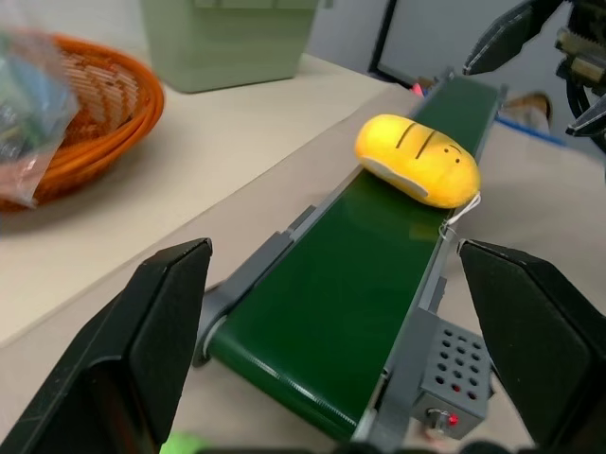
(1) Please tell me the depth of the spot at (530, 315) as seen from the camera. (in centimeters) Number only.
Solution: 7.3
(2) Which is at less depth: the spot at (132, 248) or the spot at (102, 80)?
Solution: spot at (132, 248)
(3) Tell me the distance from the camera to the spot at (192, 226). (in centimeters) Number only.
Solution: 32.7
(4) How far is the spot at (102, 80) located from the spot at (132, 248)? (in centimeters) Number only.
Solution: 21.1
